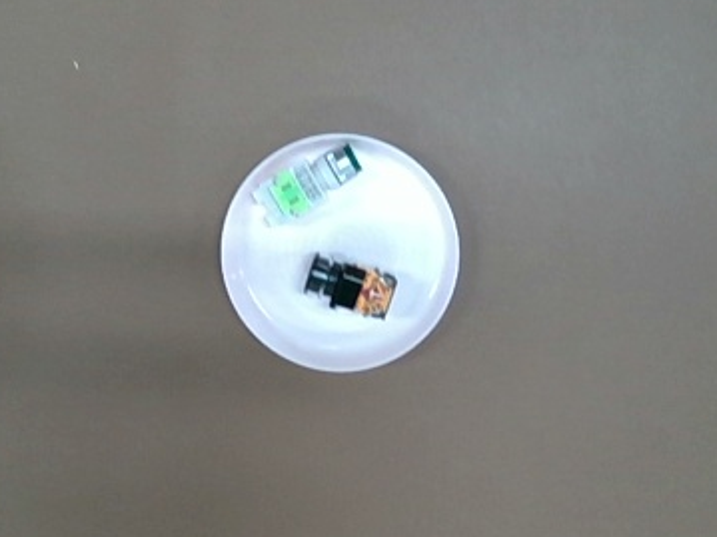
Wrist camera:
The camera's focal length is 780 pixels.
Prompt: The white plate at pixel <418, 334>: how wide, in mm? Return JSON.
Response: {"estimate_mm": 187}

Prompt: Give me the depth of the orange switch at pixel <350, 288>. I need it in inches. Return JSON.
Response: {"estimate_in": 23.3}

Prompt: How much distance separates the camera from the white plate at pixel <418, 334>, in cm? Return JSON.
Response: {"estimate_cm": 60.8}

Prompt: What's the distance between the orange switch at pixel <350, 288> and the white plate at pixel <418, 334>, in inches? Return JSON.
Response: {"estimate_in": 2.6}

